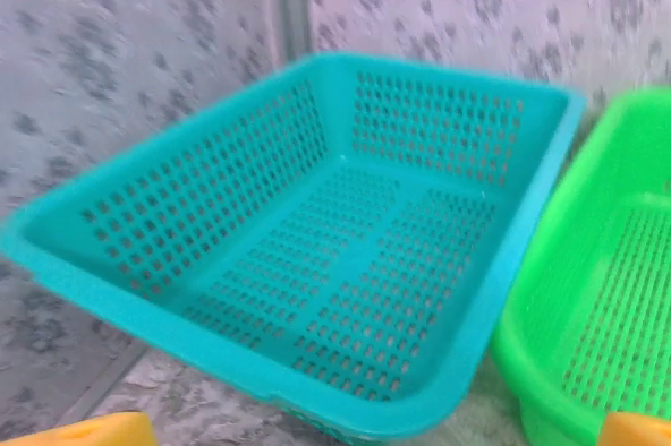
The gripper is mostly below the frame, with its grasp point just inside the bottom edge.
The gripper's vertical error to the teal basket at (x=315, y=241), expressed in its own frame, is 71 mm down.
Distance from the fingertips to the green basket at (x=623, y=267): 330 mm.
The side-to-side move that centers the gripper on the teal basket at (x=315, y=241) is 50 mm to the left.
